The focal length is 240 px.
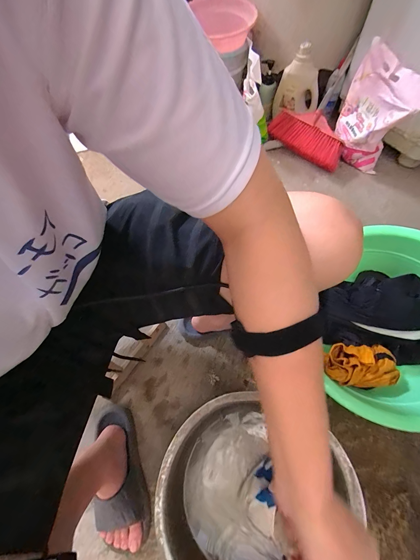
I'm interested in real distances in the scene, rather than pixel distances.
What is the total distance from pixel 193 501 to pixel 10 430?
1.408ft

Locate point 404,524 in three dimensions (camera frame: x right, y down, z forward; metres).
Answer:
(0.434, 0.546, 0.536)

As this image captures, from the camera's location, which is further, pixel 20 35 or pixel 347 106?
pixel 347 106

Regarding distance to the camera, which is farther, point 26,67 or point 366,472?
point 366,472

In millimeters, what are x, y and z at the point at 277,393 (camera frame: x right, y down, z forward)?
(58, 98, 207)

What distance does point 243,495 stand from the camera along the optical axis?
523mm

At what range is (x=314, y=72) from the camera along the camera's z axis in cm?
82.0

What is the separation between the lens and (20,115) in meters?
0.124

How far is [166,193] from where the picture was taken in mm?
172

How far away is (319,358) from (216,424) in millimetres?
486

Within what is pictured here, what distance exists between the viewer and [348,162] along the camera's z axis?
36.27 inches

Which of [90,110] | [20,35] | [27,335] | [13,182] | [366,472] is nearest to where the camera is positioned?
[20,35]

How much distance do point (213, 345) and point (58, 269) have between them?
0.522 metres

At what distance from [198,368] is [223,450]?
0.644ft

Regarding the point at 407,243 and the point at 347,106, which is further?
the point at 347,106

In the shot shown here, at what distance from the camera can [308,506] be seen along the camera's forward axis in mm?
190

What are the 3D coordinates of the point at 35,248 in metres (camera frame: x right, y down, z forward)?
(-0.140, -0.025, 0.192)

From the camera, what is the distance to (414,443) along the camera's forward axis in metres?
0.582

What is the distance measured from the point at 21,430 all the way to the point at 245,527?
49.9 centimetres

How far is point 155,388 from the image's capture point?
25.35 inches

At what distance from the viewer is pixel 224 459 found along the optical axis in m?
0.554

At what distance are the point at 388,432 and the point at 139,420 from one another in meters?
0.625

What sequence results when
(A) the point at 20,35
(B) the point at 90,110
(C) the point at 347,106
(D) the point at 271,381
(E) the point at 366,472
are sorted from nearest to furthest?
(A) the point at 20,35 < (B) the point at 90,110 < (D) the point at 271,381 < (E) the point at 366,472 < (C) the point at 347,106
